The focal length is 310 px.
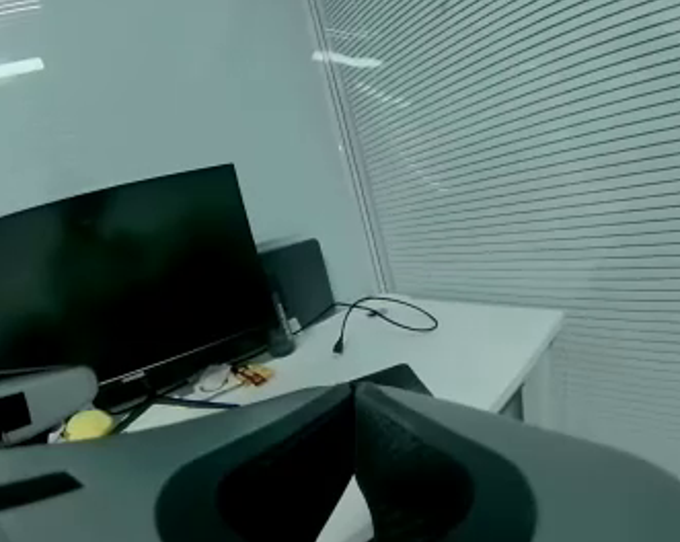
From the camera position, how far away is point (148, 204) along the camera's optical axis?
20.74 inches

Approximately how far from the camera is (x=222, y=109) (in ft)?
2.464

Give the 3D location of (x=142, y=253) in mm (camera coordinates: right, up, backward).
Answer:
(-364, 27, -525)

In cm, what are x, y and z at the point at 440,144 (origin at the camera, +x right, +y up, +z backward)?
(24.8, 31.1, -70.2)

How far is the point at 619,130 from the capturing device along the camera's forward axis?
0.379 meters

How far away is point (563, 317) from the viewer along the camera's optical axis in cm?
56.9

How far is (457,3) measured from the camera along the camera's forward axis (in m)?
0.520

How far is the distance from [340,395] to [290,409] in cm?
2.1

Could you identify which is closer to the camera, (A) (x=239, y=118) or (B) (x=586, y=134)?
(B) (x=586, y=134)

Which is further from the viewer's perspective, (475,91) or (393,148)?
(393,148)

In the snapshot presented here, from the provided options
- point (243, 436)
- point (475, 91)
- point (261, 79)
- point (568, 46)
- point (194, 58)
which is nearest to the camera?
point (243, 436)

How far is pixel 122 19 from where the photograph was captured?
0.577 meters

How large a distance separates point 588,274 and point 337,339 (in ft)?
1.800

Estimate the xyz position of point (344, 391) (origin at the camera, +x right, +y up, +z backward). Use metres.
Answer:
(0.001, -0.042, -0.106)

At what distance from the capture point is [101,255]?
1.614 feet

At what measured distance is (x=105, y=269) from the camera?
49.6 centimetres

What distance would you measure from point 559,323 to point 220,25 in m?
1.160

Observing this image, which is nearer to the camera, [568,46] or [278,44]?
[568,46]

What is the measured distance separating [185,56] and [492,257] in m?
0.956

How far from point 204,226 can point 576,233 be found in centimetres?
72.3

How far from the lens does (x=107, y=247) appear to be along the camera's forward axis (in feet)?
1.629

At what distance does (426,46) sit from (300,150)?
1.493 feet

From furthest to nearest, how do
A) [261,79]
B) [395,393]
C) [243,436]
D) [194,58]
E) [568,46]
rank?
[261,79] > [194,58] > [568,46] > [395,393] > [243,436]
